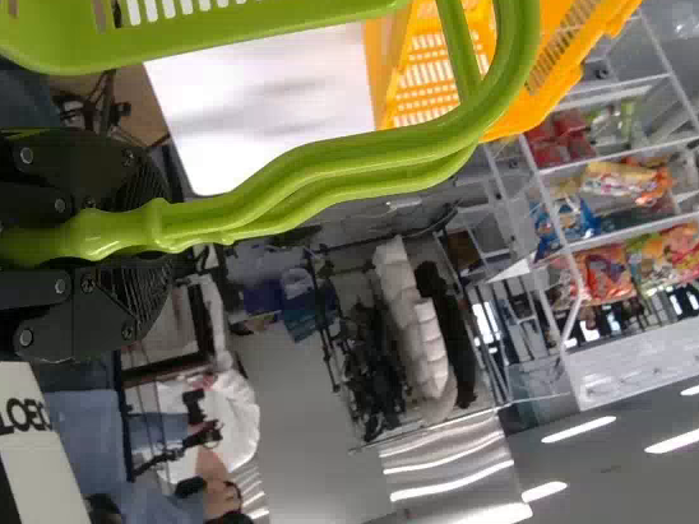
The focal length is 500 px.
The Euclidean distance from the surface at (355, 203) to the surface at (325, 296) measures 1.1 metres.
Taking depth into account, the surface at (665, 125) and the surface at (662, 519) are 3.1 metres apart.
The real-world distance between the surface at (623, 409) and the surface at (561, 515) is approximately 3.9 metres.
Subtracting the depth of the surface at (665, 125) from that of the surface at (325, 296) gives 0.8 metres.
From the viewpoint of this photo, the surface at (184, 162) is 1.0 metres away.
As far as I can tell, the surface at (623, 409) is 7.8 metres from the camera.
The camera sees the surface at (561, 515) at a depth of 4.7 metres.
Along the camera's viewing axis, the surface at (662, 519) is 4.1 metres out.
